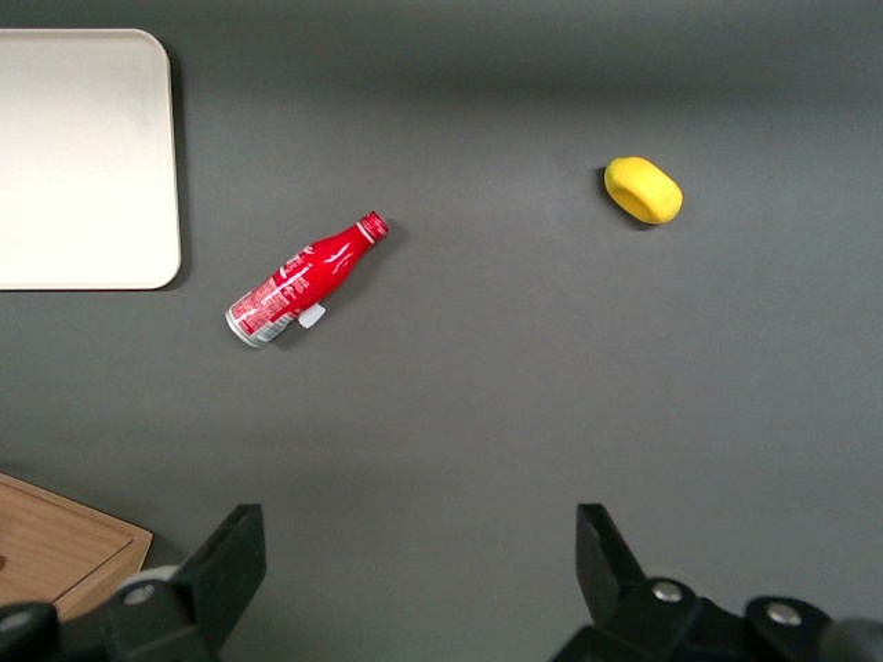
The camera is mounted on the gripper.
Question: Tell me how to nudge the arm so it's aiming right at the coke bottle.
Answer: 13.8 centimetres left and 5.5 centimetres up

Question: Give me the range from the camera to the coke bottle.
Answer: 53.3 centimetres

